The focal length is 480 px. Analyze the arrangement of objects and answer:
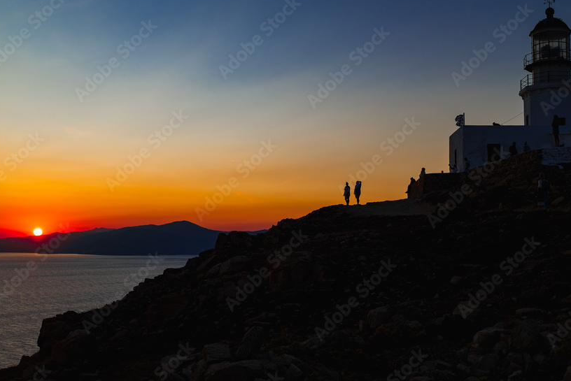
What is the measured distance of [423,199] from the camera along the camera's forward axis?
1151 inches

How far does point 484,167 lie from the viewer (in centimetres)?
3017

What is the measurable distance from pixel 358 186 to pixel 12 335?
117 ft

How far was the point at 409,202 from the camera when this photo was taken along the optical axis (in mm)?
30390

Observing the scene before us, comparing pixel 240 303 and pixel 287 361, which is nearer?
pixel 287 361

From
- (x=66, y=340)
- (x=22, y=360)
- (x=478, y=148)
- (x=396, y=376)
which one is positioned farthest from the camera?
(x=478, y=148)

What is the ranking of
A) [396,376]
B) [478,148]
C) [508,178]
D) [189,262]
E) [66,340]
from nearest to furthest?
1. [396,376]
2. [66,340]
3. [189,262]
4. [508,178]
5. [478,148]

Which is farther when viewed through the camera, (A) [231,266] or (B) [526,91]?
(B) [526,91]

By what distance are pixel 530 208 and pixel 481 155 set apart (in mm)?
14301

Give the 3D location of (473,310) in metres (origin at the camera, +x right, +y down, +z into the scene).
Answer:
(4.33, 2.76, 10.92)

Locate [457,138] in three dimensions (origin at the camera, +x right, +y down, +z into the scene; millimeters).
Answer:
(13404, -4092, 36697)

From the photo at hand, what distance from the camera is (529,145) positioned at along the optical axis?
34.4 m

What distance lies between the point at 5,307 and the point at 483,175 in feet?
208

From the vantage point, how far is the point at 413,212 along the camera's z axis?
27370 mm

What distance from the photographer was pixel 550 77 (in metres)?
36.7

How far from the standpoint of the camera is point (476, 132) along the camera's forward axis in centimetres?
3488

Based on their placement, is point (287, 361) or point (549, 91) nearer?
point (287, 361)

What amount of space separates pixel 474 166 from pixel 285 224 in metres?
17.2

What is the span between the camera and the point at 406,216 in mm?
24809

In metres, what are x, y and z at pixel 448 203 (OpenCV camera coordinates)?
(9.07, 0.74, 26.34)

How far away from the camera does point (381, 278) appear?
15.4m

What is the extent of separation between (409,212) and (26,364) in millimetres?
19914

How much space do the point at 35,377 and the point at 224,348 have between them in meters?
7.29
